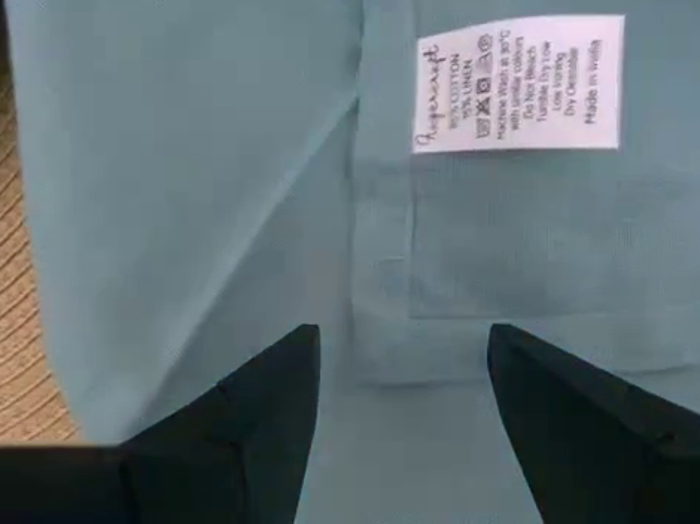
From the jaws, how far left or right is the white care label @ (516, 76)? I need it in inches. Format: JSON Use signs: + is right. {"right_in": 1.1}
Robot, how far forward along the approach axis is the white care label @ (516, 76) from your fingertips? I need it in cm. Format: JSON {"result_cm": 3.1}
